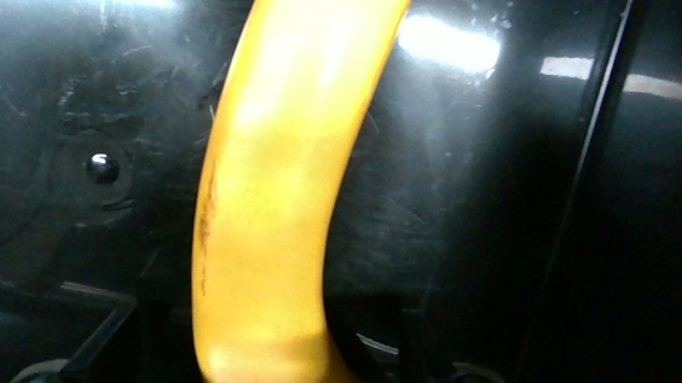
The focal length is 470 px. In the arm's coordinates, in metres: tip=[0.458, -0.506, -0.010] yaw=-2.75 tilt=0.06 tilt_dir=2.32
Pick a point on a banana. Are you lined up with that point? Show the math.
Banana: at (295, 184)
Where the gripper would land: (269, 341)
Offset right in the image ≈ 0.010 m
Offset up in the image ≈ 0.065 m
Image right, in the arm's axes = (cos(yaw), sin(yaw)) = (cos(-2.75), sin(-2.75)) = (-0.924, -0.382)
Image up, in the arm's axes = (-sin(yaw), cos(yaw)) = (0.382, -0.924)
Move = offset right · image right + offset up · image up = 0.010 · (-0.924, -0.382) + 0.065 · (0.382, -0.924) = (0.016, -0.064) m
Goal = tip + move = (0.458, -0.506) + (0.016, -0.064) = (0.474, -0.570) m
Distance to move = √(0.016² + (-0.064)²) = 0.066 m
Lined up (within 0.02 m)? 0.066 ≥ 0.02, so no
